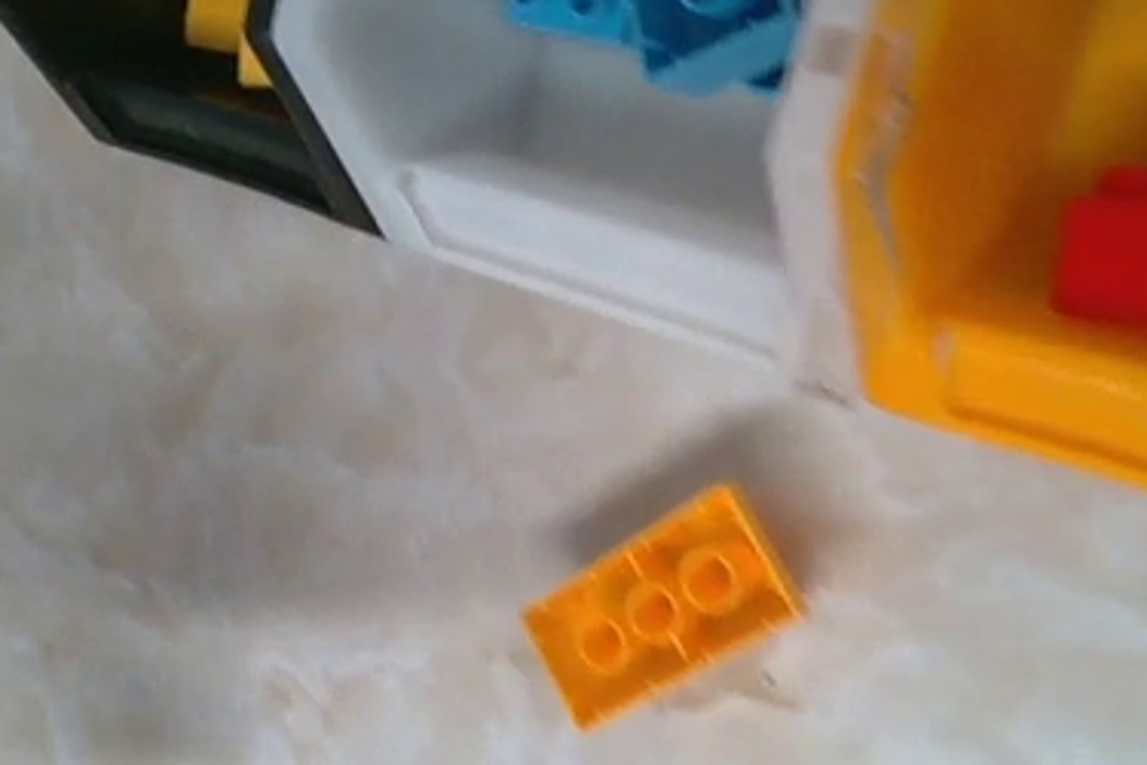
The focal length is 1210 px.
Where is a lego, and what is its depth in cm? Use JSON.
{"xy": [662, 601], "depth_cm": 26.5}
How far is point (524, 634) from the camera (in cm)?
31.3
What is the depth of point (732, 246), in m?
0.23
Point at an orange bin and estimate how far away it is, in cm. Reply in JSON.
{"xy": [1111, 417], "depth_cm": 18.7}
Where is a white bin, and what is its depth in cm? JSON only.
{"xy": [561, 234], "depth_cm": 24.7}
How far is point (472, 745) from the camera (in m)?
0.33
